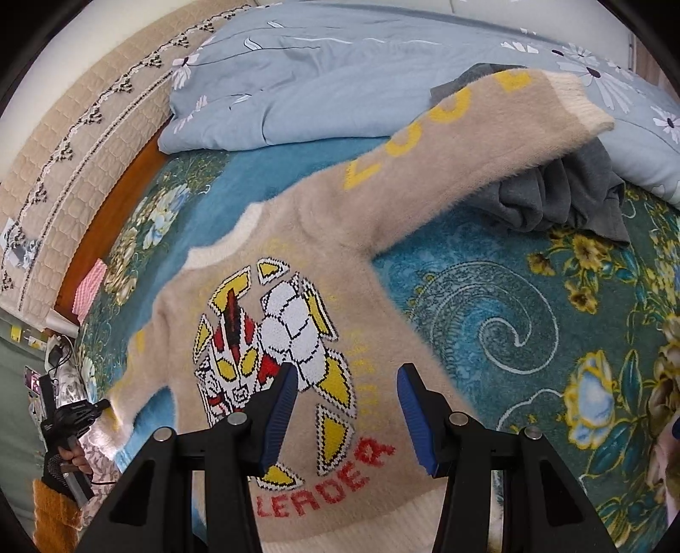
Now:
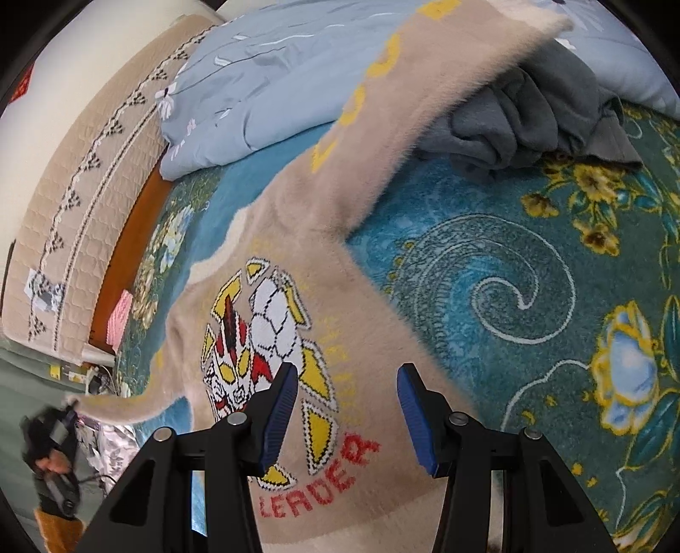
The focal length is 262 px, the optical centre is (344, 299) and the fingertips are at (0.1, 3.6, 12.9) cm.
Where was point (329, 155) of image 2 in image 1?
[369, 178]
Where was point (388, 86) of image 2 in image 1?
[449, 137]
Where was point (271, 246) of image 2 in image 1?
[292, 250]
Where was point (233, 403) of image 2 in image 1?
[233, 401]
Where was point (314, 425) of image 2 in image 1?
[329, 429]
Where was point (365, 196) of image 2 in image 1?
[404, 228]
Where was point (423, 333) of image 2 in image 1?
[438, 356]
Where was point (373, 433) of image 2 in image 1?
[389, 438]
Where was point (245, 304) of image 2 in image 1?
[255, 303]
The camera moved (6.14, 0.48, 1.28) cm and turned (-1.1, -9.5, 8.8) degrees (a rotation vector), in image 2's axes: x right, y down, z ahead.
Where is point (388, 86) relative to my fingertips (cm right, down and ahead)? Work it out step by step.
Same point in image 1: (449, 137)
Lens distortion: too large to triangulate
Depth by eye ≈ 14.2 cm
Right of the camera ≈ 3.2 cm
Down from the camera ≈ -15.5 cm
Offset = (right, down, depth) - fingertips = (3.2, -15.5, 14.2) - (0.1, 3.6, 12.9) = (3.1, -19.1, 1.3) cm
Between the fingers? no
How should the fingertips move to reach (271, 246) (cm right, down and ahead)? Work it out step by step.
Same point in image 1: (292, 250)
Lens distortion: small
Without the rotation = (292, 250) rotated by (1.1, 9.5, -8.8) degrees = (329, 251)
Shift in x = 329 - 271 = 58 px
Pixels from centre = 329 - 344 = -15 px
Depth = (focal length × move right - pixels from centre × move ahead) / shift = (262 × 6.14 - (-15) × 1.28) / 58 = (1608.68 - (-19.2)) / 58 = 1627.88 / 58 = 28.1 cm
Right of the camera ≈ -8.2 cm
Down from the camera ≈ -6.0 cm
Offset = (right, down, depth) - fingertips = (-8.2, -6.0, 28.1) - (0.1, 3.6, 12.9) = (-8.3, -9.6, 15.2) cm
Between the fingers? no
